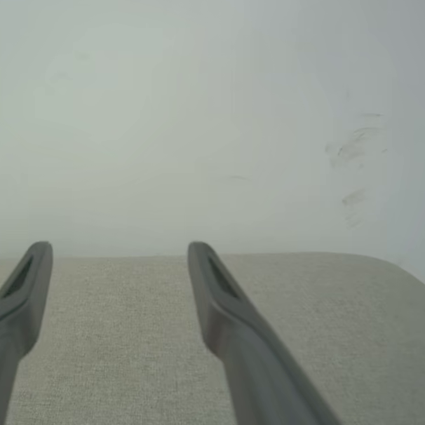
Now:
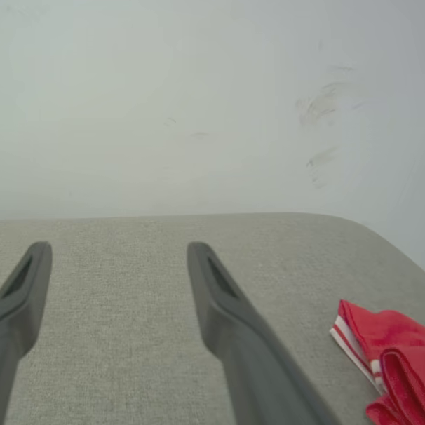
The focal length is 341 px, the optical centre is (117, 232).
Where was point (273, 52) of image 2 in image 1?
[302, 103]
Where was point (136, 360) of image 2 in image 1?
[182, 393]
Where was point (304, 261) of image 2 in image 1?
[335, 303]
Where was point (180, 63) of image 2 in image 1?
[214, 115]
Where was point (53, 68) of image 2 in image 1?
[99, 123]
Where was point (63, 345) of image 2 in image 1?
[117, 378]
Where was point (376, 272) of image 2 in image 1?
[407, 314]
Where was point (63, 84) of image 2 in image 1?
[108, 136]
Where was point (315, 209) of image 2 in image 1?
[350, 246]
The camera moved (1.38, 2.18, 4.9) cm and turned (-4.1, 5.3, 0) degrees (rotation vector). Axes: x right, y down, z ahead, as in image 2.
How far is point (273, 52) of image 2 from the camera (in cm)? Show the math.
Same point in image 1: (302, 103)
Lens distortion: small
Without the rotation = (302, 103) rotated by (4.1, -5.3, 0) degrees = (268, 81)
Parallax in y = 81 - 52 = 29 px
Pixels from centre = 81 - 232 = -151 px
Depth = (focal length * move down - pixels from centre * move ahead) / parallax = (341 * 2.18 - (-151) * 4.9) / 29 = (743.38 - (-739.9)) / 29 = 1483.28 / 29 = 51.1 cm
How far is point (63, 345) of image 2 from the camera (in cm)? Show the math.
Same point in image 1: (117, 378)
Lens distortion: small
Without the rotation = (117, 378) rotated by (4.1, -5.3, 0) degrees = (86, 350)
Parallax in x = 86 - 63 = 23 px
Pixels from centre = 86 - 117 = -31 px
Depth = (focal length * move right - pixels from centre * move ahead) / parallax = (341 * 1.38 - (-31) * 4.9) / 23 = (470.58 - (-151.9)) / 23 = 622.48 / 23 = 27.1 cm
